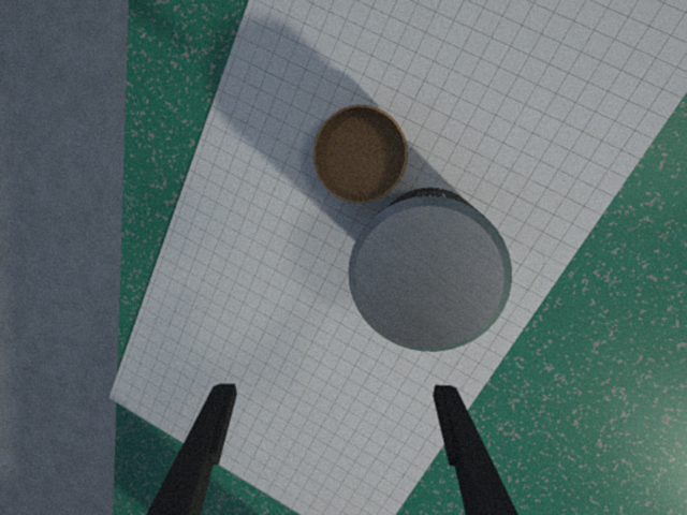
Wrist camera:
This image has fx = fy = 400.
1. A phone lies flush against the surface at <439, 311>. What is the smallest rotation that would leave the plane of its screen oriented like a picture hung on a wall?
90°
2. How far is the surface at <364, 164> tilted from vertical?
90°
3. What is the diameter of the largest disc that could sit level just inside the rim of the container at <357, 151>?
5.8 cm
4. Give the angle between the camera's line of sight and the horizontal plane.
73°
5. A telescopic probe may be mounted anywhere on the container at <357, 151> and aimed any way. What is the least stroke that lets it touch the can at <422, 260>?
0.6 cm
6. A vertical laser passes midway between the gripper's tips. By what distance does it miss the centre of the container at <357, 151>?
8.8 cm
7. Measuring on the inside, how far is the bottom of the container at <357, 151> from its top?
2.4 cm
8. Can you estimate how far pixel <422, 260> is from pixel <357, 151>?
12.8 cm
